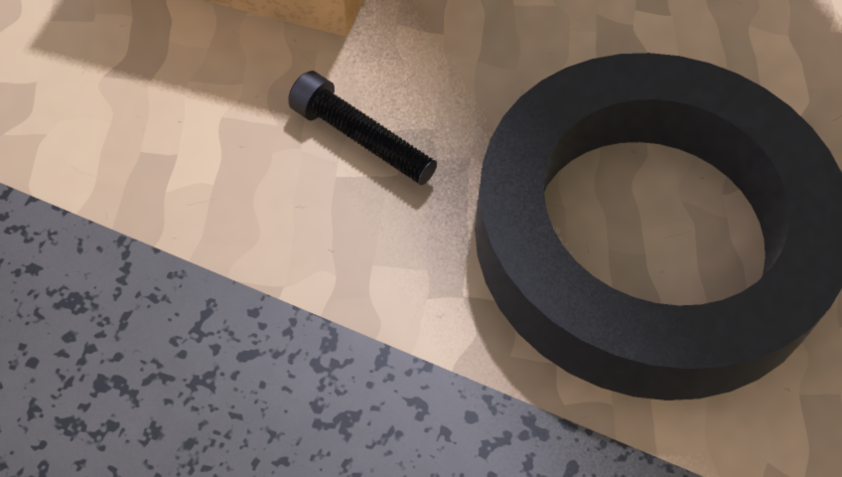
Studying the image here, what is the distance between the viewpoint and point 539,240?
0.307 m

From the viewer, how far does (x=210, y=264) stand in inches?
12.89

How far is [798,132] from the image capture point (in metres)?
0.329

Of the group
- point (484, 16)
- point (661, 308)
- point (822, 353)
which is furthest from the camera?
point (484, 16)

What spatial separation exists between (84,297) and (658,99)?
19.6cm

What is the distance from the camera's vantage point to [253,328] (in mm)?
316

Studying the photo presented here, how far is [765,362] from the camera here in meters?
0.296

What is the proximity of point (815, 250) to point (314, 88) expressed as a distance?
16.9cm

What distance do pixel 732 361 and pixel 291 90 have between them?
169mm

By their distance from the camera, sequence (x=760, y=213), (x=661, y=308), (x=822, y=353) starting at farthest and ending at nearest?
(x=760, y=213), (x=822, y=353), (x=661, y=308)

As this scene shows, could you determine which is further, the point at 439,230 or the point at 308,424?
the point at 439,230

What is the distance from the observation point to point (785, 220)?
0.316 metres

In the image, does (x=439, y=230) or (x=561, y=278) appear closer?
(x=561, y=278)

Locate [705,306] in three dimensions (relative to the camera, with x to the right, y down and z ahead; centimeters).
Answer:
(8.3, 2.0, 29.6)

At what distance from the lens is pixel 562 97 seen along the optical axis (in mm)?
335

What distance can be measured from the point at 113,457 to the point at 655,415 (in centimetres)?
16.0

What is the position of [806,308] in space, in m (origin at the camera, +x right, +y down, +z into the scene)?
(0.113, 0.020, 0.297)

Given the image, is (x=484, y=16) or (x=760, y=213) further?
(x=484, y=16)

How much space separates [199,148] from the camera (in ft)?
1.150

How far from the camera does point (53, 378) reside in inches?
12.05

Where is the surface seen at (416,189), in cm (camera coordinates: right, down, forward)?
(-0.2, -1.7, 34.4)

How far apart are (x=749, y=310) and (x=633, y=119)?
8.1cm

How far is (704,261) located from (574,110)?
6.5 cm
